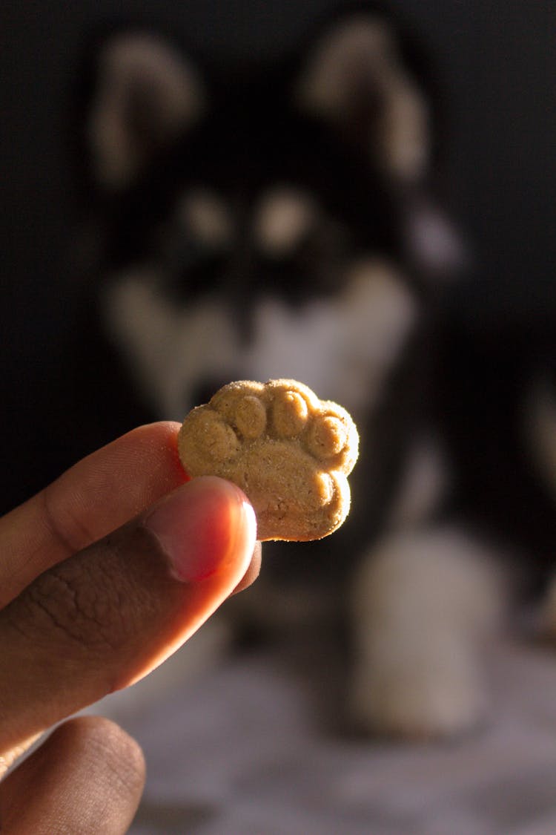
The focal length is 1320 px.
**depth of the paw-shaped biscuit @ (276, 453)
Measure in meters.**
0.226

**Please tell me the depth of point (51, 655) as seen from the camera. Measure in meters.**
0.204

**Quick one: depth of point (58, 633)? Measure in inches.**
8.0

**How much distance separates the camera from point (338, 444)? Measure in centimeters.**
22.7

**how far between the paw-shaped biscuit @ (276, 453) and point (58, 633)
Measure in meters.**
0.049

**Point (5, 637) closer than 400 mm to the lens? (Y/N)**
Y

